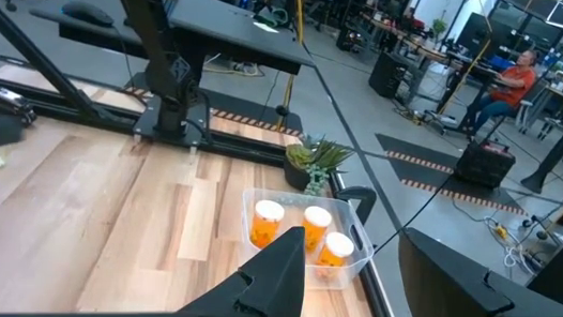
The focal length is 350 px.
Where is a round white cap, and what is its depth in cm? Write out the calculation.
Position in the image: (318, 215)
Edges: (308, 207), (326, 225)
Size in pixels = sqrt((326 - 308)**2 + (225 - 207)**2) = 25 px
Physical size ~ 4.4 cm
Distance = focal length * physical size / size in pixels = 350 * 4.4 / 25 = 61.6 cm
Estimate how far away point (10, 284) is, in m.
0.38
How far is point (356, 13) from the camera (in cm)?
588.9
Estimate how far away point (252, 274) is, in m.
0.07
